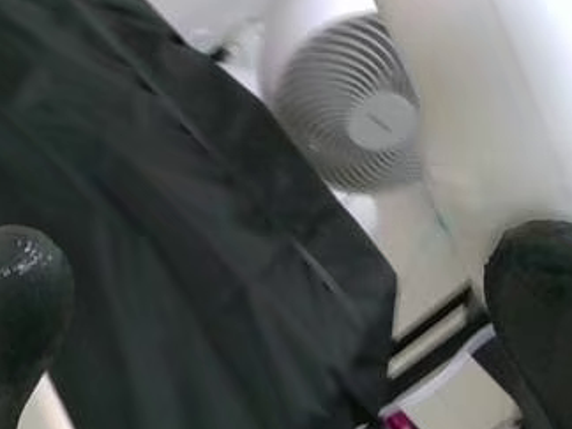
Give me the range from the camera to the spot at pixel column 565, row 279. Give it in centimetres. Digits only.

8.6

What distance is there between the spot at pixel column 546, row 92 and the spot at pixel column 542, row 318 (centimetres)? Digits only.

3.7

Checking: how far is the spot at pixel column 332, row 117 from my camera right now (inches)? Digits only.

38.1

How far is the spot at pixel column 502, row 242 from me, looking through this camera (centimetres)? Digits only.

10.0

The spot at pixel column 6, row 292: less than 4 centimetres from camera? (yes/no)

no

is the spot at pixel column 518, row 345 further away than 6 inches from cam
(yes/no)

no

